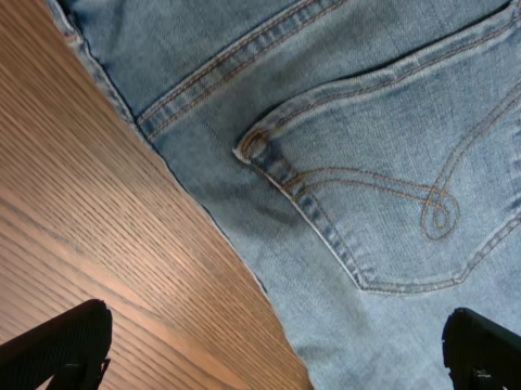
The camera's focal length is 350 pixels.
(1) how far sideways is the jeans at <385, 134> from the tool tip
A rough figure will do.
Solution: Around 6 centimeters right.
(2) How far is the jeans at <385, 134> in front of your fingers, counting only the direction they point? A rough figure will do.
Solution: 11 centimeters more.
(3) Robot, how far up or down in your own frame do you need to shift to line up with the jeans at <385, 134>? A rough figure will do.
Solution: You need 2 centimeters up.
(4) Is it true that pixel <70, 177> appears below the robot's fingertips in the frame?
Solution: No.
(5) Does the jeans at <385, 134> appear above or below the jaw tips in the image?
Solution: In the image, the jeans at <385, 134> is above the jaw tips.
